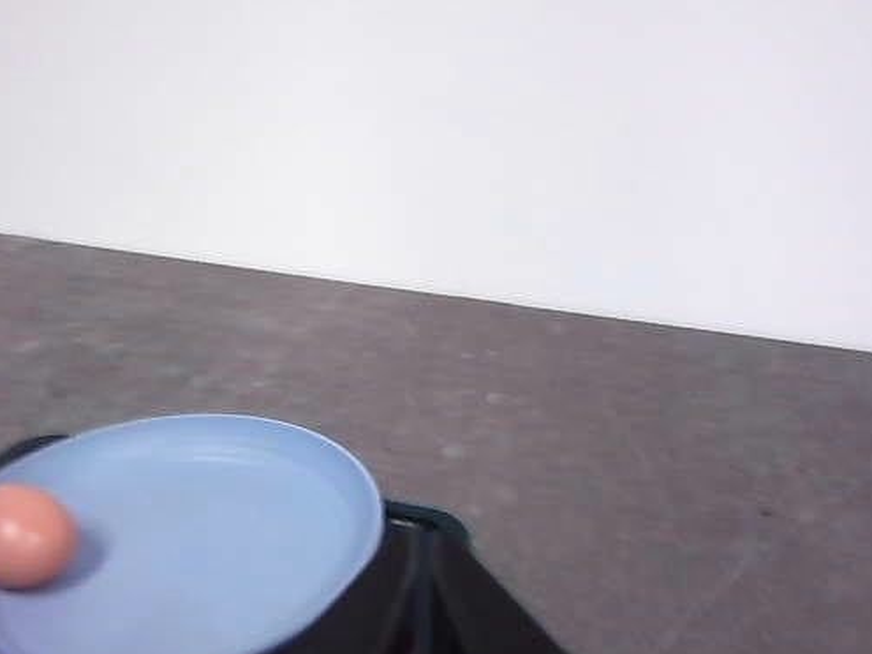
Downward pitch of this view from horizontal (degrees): 23 degrees
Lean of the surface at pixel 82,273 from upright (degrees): 90 degrees
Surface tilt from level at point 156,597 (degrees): 2 degrees
